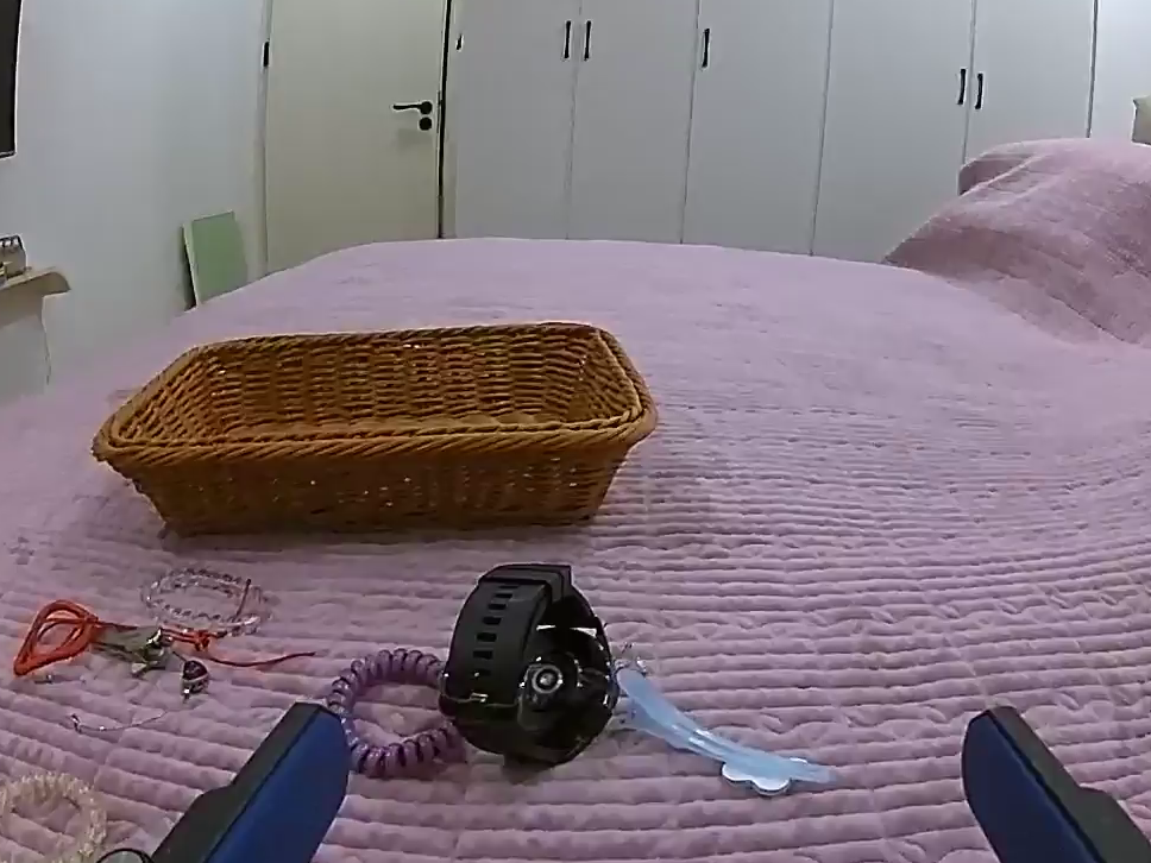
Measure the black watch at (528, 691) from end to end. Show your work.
Physical span ≈ 6.1 cm
Edges: (510, 760), (563, 567)
Span in pixels = √((563 − 510)² + (760 − 567)²) = 200 px
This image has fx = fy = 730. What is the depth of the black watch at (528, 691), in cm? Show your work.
Distance from the camera = focal length × physical span / span in pixels = 730 × 6.1 / 200 = 22.3 cm
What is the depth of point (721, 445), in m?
0.472
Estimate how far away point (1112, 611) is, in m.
0.310
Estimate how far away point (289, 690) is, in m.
0.236
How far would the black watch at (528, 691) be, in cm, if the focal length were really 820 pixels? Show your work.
Distance from the camera = focal length × physical span / span in pixels = 820 × 6.1 / 200 = 25.0 cm
